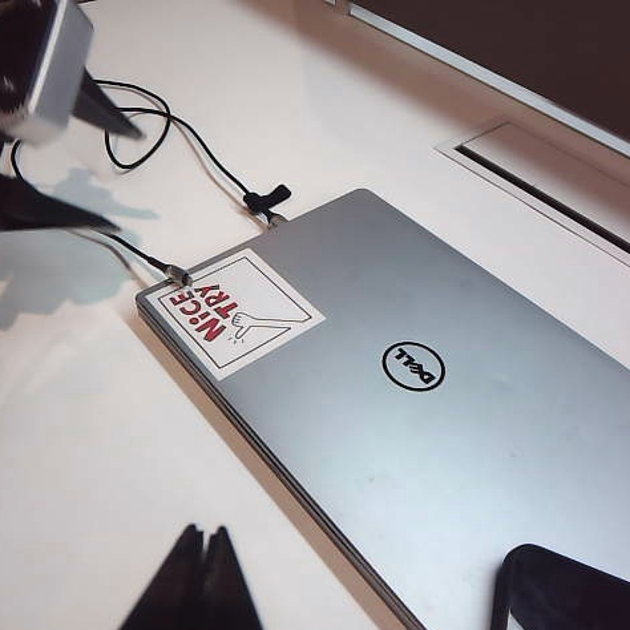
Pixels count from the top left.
the black phone located at (x=548, y=594) horizontal side vs hand: Right.
the black phone located at (x=548, y=594) distance from lens: 287 millimeters.
required vertical gripper shift to the black phone located at (x=548, y=594), wrist frame: Down 180 millimeters.
tool tip to the red-lettered sticker located at (x=238, y=313) along axis: 294 millimeters.
